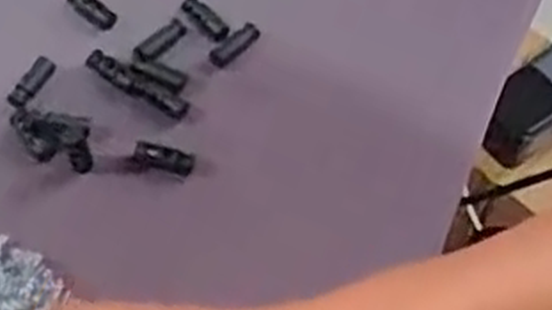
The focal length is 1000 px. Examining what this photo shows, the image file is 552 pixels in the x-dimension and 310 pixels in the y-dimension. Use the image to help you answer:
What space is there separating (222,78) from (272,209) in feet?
0.217

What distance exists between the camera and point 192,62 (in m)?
0.432

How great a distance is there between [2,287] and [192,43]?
0.140m

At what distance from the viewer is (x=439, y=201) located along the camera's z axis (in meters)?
0.436

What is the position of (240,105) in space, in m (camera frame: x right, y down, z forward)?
(-0.015, -0.021, 0.427)

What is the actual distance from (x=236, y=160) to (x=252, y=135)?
0.016 m

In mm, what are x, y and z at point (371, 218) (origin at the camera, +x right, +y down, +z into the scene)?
(42, 28, 449)

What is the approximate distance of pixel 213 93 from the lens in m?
0.428

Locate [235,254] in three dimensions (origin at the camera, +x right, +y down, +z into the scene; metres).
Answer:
(-0.020, 0.047, 0.477)

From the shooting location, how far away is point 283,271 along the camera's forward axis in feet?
1.576

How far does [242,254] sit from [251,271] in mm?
11

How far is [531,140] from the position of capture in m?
0.846

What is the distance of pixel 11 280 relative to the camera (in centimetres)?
36.3

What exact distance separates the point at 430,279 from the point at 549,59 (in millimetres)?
570

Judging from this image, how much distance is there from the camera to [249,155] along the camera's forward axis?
17.15 inches

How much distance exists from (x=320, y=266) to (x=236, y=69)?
4.16 inches

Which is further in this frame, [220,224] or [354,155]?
[220,224]

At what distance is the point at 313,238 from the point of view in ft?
1.518

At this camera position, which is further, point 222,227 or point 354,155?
point 222,227

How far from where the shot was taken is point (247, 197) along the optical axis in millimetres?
453
